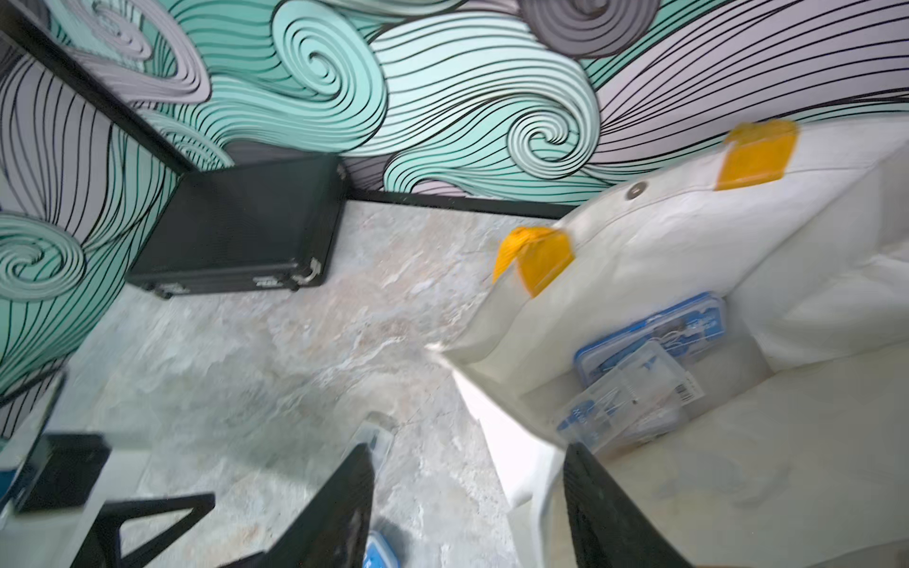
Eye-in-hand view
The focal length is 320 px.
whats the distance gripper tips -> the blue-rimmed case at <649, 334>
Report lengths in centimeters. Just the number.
27.9
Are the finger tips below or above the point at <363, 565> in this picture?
above
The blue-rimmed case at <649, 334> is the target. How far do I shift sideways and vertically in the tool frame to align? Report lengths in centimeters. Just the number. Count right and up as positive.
18.0, -9.3
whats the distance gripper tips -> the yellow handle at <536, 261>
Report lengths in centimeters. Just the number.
11.7
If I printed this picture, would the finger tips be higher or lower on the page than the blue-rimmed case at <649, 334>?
lower
